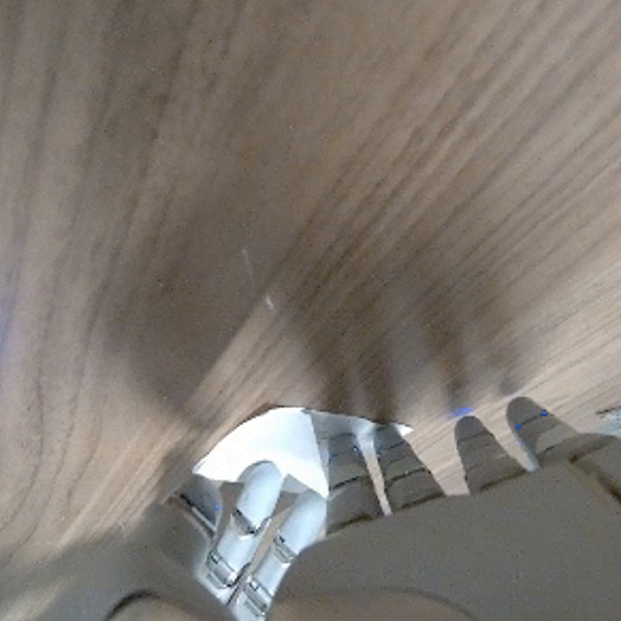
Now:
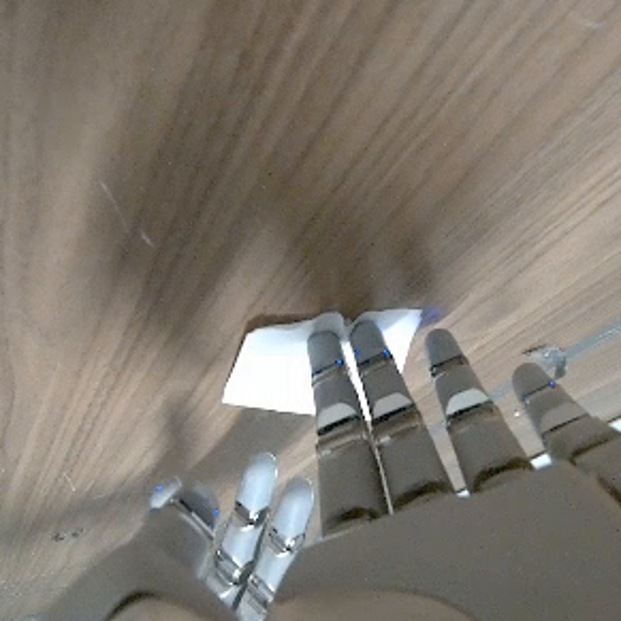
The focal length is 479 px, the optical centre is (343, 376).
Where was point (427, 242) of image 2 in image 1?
[538, 308]
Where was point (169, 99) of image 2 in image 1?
[331, 172]
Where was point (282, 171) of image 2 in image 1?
[418, 240]
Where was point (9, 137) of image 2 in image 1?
[167, 206]
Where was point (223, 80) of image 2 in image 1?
[387, 154]
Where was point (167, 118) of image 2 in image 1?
[323, 189]
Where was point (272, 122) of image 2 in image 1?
[422, 194]
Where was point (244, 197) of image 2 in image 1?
[374, 264]
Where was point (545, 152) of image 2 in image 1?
out of view
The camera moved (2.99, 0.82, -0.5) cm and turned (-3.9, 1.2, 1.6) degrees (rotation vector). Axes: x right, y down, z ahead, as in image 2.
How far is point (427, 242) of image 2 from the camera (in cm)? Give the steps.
In image 1: (538, 308)
Lens distortion: small, but non-square pixels can throw off triangulation
Depth by eye ≈ 15.4 cm
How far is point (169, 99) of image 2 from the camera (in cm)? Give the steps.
In image 1: (331, 172)
Lens distortion: small, but non-square pixels can throw off triangulation
Depth by eye ≈ 9.8 cm
